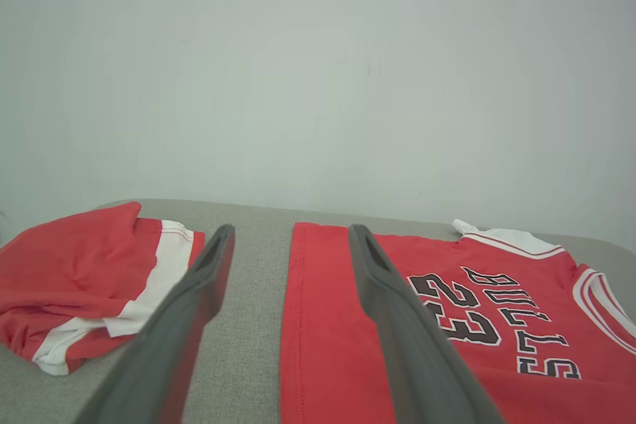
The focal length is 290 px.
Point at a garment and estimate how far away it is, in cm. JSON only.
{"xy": [80, 278], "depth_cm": 23.6}
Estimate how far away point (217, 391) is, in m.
0.21
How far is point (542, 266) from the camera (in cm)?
38.5
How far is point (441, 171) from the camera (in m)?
0.63
